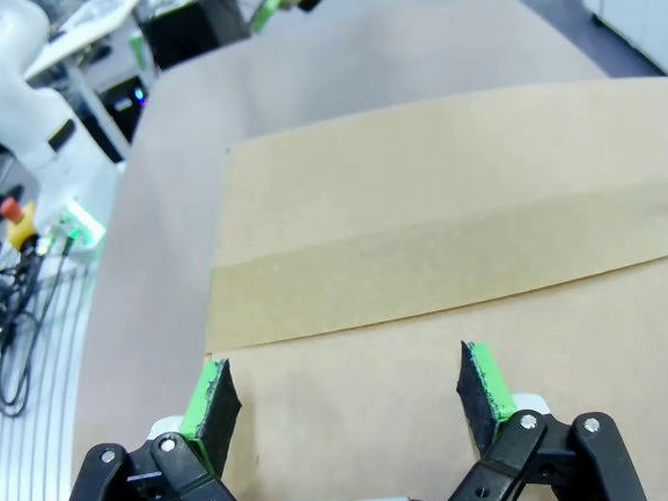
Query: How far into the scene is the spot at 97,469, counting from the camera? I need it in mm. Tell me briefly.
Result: The camera is 80 millimeters from the spot at 97,469.
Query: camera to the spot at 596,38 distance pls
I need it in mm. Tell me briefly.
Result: Estimated at 2053 millimeters.
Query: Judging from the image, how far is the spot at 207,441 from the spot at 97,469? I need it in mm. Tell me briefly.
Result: I'd say 33 millimeters.
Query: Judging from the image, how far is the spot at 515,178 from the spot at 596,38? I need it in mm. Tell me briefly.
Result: Close to 2758 millimeters.
